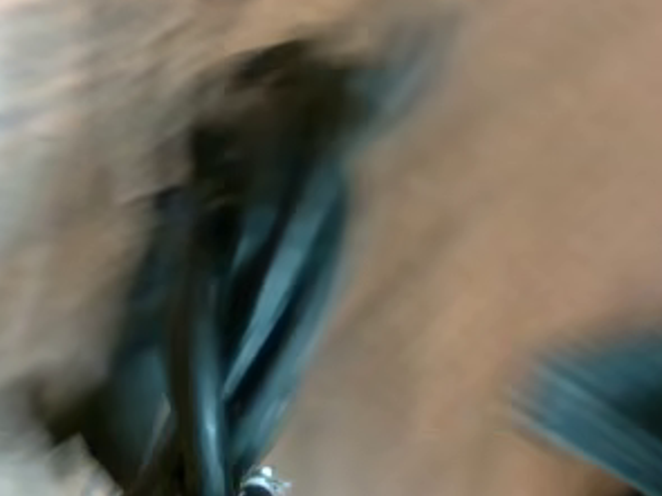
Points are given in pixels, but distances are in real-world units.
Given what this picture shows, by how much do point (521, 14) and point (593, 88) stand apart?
6.6cm

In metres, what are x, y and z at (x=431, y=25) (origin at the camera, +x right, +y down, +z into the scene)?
(0.045, -0.103, 0.351)

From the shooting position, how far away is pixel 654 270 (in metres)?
0.462

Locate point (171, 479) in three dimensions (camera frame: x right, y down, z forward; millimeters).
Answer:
(-20, 28, 87)

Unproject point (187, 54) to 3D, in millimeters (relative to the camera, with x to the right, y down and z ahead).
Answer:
(-56, -74, 276)

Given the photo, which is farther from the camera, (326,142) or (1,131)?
(326,142)

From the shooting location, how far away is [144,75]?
266 millimetres

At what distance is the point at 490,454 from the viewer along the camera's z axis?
382mm

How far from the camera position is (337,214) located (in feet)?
1.049

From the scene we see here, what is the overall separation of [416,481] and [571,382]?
19.4 cm

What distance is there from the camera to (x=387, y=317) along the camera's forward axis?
1.113 ft

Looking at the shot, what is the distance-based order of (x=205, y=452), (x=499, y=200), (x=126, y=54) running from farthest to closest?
(x=499, y=200)
(x=126, y=54)
(x=205, y=452)

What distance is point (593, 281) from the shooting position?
428 mm

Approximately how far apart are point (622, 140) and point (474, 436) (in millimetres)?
192

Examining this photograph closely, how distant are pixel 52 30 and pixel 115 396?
0.134m

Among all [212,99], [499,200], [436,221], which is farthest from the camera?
[499,200]

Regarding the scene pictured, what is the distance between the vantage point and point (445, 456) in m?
0.364

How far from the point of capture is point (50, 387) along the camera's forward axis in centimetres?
24.7

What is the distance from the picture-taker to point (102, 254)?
25.8 centimetres

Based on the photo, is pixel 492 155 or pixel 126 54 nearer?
pixel 126 54

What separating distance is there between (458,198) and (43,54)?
8.08 inches

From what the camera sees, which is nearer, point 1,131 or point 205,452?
point 205,452

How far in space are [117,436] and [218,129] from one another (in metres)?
0.124
